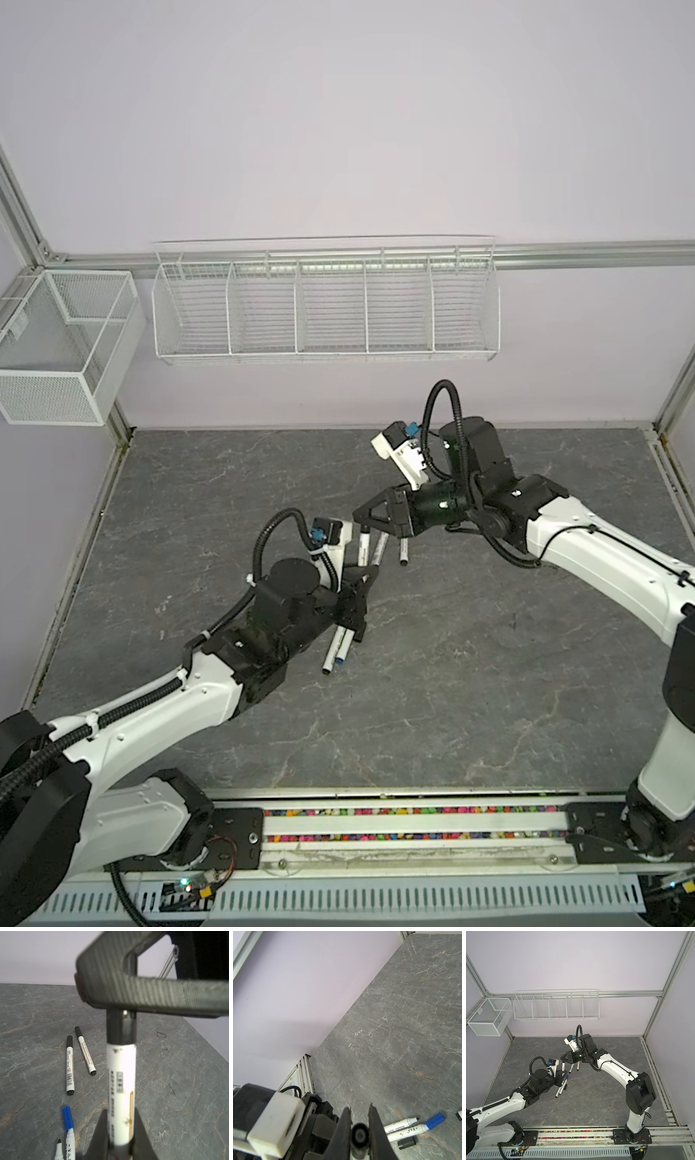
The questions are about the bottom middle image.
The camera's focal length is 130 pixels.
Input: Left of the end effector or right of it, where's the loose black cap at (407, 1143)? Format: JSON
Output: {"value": "right"}
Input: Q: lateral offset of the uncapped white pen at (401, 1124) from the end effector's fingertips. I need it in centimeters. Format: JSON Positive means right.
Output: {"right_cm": 9.3}
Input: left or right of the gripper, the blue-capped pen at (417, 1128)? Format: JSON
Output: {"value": "right"}
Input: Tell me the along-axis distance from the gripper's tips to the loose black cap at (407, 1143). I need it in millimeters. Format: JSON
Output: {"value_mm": 80}
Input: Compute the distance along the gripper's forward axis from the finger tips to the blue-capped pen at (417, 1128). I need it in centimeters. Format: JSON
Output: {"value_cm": 9.2}
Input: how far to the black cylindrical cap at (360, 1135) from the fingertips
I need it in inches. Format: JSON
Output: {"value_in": 0.9}
